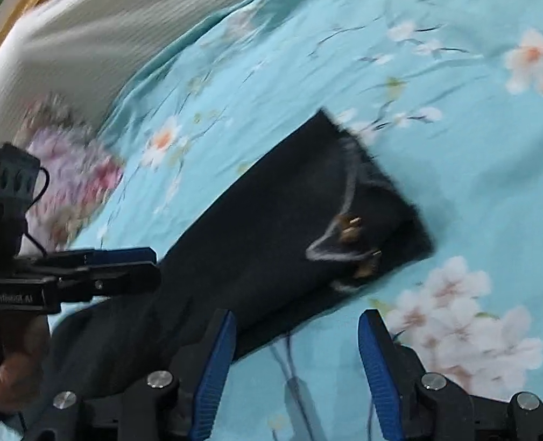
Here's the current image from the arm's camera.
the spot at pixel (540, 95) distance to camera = 13.3cm
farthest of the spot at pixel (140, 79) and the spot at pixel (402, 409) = the spot at pixel (140, 79)
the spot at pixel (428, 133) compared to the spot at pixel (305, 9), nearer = the spot at pixel (428, 133)
